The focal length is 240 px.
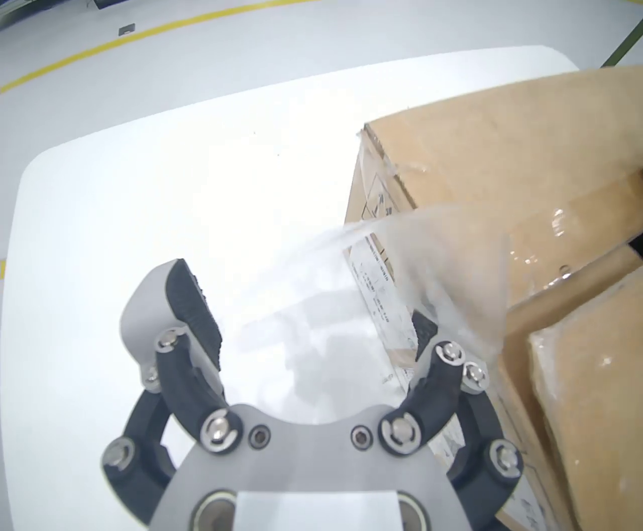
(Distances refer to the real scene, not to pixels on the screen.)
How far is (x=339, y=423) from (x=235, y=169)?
0.328 m

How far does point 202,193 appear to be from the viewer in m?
0.308

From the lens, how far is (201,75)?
4.117ft

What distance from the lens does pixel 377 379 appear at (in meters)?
0.240

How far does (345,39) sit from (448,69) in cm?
141.7

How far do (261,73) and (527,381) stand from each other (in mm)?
1642

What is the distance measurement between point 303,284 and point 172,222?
18.4 centimetres

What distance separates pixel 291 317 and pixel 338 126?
0.901 ft

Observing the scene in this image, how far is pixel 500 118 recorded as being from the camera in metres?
0.131

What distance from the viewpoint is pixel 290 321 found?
0.848ft

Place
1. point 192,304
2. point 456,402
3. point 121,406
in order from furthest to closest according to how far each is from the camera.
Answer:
point 121,406
point 192,304
point 456,402

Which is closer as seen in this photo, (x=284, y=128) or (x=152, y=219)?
(x=152, y=219)

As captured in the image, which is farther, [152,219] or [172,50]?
[172,50]

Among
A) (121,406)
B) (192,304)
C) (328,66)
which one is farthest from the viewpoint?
(328,66)

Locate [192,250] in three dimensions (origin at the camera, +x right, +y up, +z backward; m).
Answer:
(-0.144, 0.020, -0.284)

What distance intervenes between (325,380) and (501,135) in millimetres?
238

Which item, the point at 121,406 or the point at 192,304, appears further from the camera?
the point at 121,406

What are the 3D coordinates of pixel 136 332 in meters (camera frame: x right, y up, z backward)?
(-0.060, -0.022, -0.079)

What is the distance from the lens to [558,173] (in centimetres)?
11.8

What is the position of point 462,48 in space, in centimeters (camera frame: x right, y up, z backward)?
(90.8, 133.2, -134.7)

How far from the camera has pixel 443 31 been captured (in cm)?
139.9

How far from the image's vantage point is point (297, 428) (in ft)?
0.197

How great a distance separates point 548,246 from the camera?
0.105m
